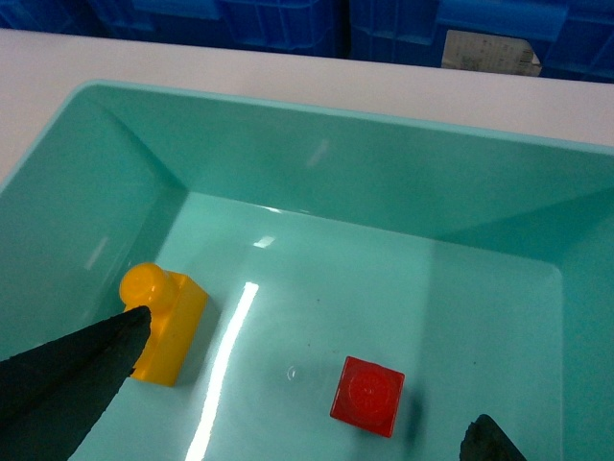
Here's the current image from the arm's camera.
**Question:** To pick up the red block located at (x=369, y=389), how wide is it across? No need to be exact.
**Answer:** Roughly 30 mm

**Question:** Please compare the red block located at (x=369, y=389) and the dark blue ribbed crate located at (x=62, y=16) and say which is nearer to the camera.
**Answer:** The red block

